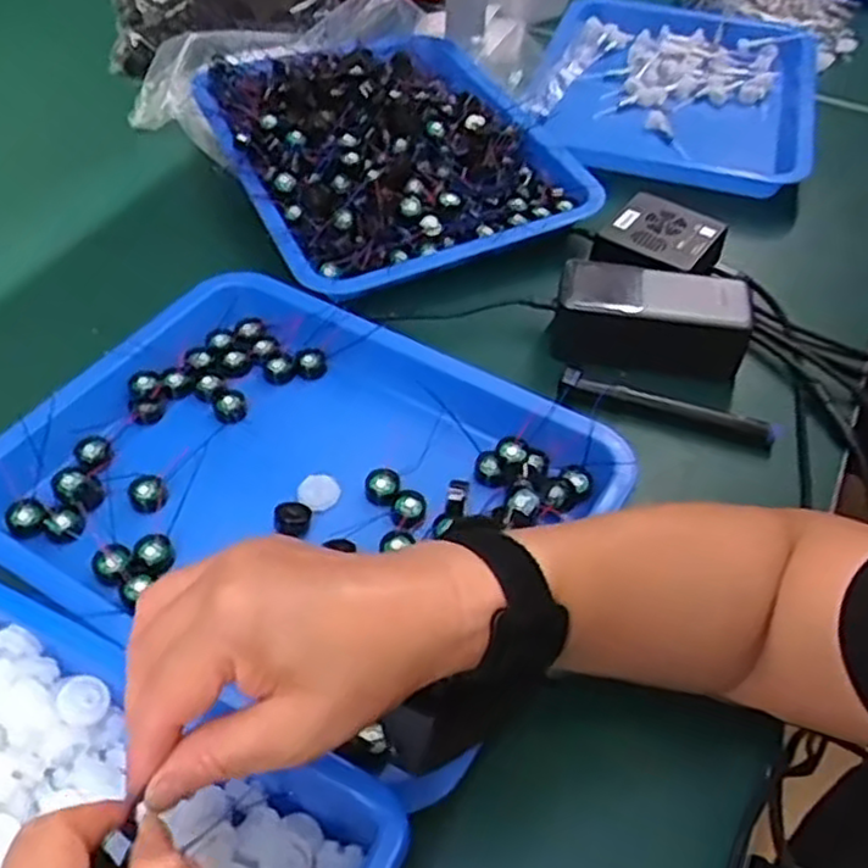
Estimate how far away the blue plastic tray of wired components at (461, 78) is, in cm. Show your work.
Edges: (193, 83), (605, 199)
True span ≈ 36.2 cm
Span in the image = √((605 − 193)² + (199 − 83)²) = 428 px
Focal length ≈ 840 px
Distance from the camera = focal length × true span / span in the image = 840 × 36.2 / 428 = 71.0 cm
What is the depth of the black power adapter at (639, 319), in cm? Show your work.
Edges: (556, 307), (751, 332)
True span ≈ 13.7 cm
Span in the image = √((751 − 556)² + (332 − 307)²) = 197 px
Distance from the camera = focal length × true span / span in the image = 840 × 13.7 / 197 = 58.4 cm
